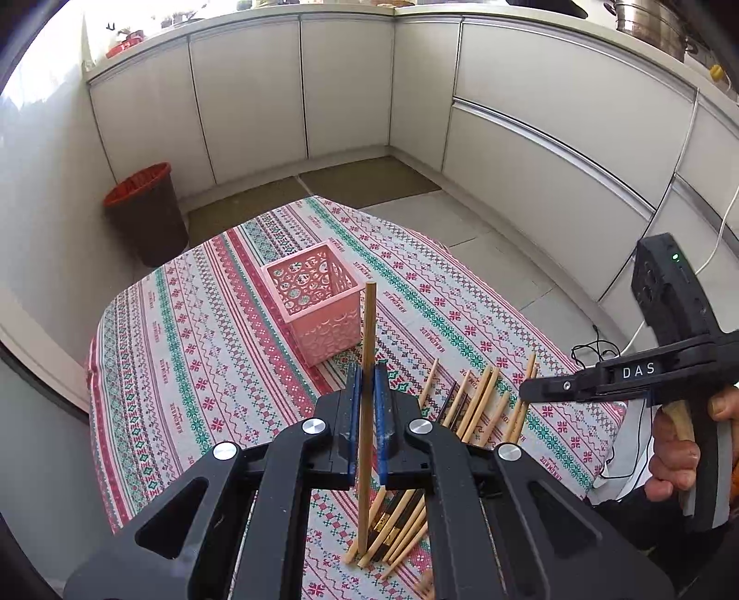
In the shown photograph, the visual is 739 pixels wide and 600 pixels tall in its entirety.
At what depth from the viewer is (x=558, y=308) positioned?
71.5cm

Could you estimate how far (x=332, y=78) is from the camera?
86.8 cm

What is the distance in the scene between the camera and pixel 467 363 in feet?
1.047

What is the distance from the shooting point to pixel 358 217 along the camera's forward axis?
1.634ft

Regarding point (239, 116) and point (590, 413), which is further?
point (239, 116)

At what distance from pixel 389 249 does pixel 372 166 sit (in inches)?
37.09

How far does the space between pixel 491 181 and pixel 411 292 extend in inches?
26.46

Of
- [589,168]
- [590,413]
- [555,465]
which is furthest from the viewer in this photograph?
[589,168]

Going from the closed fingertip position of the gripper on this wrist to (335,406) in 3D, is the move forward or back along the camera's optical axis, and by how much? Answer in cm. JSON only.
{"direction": "back", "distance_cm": 3.9}

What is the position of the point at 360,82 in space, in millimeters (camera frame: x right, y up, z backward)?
(-37, 912, -931)

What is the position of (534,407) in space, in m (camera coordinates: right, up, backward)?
(0.193, -0.124, -0.279)

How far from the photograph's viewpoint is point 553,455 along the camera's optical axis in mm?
236

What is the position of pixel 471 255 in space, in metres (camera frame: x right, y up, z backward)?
(0.319, 0.147, -0.846)

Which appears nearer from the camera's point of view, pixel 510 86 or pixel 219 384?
pixel 219 384

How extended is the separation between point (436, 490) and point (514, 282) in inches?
33.15

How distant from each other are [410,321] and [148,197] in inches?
33.01

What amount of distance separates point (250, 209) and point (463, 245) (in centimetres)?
78.4

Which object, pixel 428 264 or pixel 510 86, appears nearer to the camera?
pixel 428 264

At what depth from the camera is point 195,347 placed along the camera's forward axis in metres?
0.320

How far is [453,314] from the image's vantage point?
36.4 centimetres

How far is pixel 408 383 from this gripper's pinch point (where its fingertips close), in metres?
0.185

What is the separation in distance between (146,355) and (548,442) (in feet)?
1.732

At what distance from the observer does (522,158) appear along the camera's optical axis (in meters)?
0.666

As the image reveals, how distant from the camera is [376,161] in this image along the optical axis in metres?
1.258

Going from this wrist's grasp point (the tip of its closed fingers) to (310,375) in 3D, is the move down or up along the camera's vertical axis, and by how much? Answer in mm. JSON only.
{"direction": "down", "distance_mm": 48}

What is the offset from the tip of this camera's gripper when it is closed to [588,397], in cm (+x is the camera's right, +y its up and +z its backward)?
(15.0, -3.1, -1.4)

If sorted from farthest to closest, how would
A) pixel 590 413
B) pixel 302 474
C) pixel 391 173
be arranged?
1. pixel 391 173
2. pixel 590 413
3. pixel 302 474
